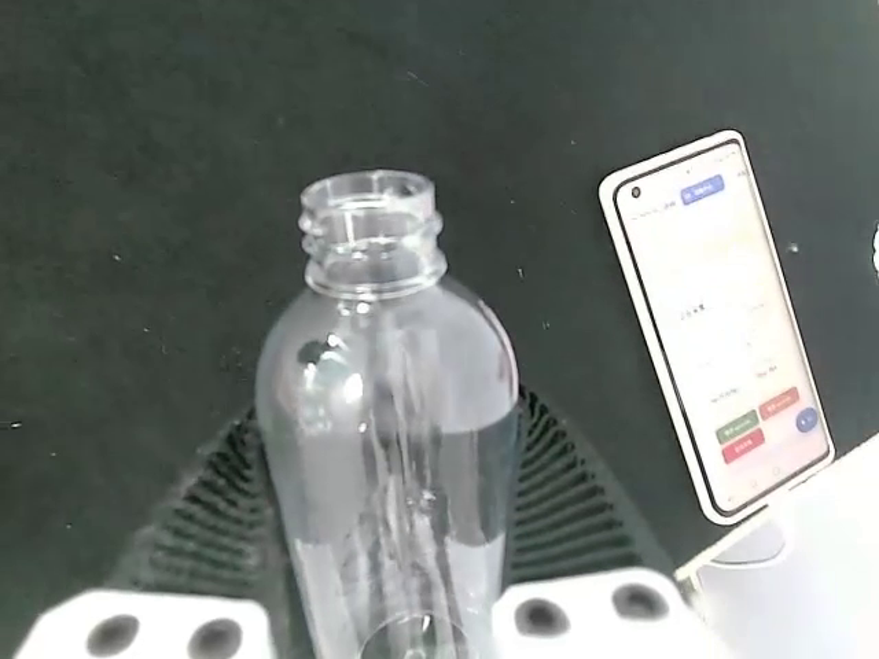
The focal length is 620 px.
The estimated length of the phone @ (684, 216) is 16.2 centimetres.
